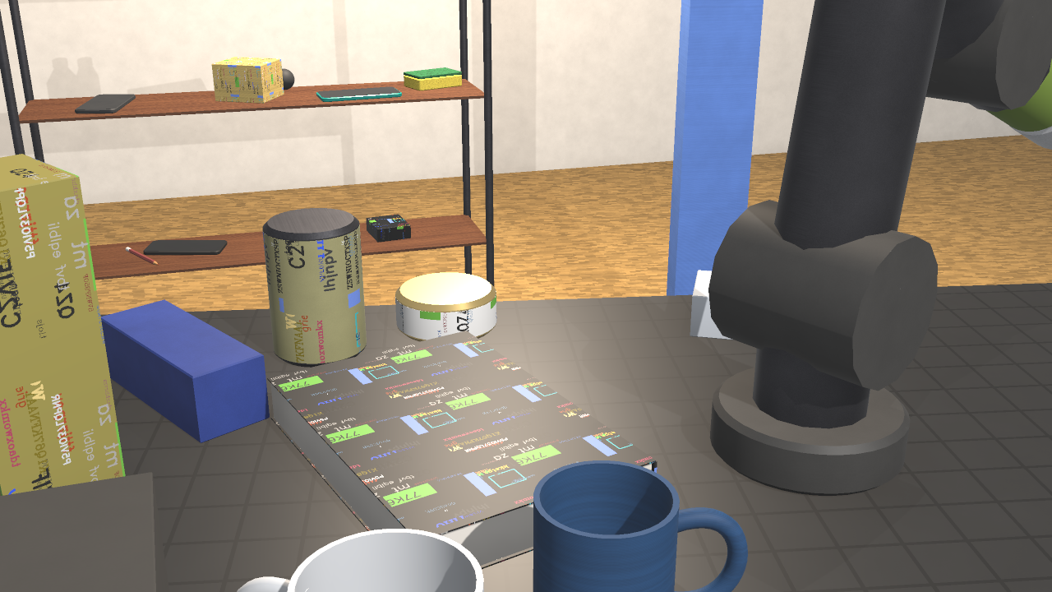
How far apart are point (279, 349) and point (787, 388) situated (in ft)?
1.30

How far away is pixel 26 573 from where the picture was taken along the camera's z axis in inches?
16.77

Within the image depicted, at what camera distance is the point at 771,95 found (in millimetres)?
4190

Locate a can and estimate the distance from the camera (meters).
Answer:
[315, 285], 0.811 meters

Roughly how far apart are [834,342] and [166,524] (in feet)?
1.34

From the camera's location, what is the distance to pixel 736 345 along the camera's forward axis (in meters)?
0.88

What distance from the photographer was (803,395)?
668 mm

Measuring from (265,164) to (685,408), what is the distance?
124.96 inches

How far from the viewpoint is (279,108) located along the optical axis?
203.4cm

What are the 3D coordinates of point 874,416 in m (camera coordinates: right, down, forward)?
(0.223, 0.077, 0.689)

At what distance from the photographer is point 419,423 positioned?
68.5cm

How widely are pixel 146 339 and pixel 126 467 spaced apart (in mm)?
107

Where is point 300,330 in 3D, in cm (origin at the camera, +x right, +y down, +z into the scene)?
(-17.3, 2.6, 82.5)

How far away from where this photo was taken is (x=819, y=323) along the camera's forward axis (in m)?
0.63

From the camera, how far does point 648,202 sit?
11.908 feet

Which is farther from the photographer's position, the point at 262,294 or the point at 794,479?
the point at 262,294

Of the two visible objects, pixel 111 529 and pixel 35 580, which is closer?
pixel 35 580
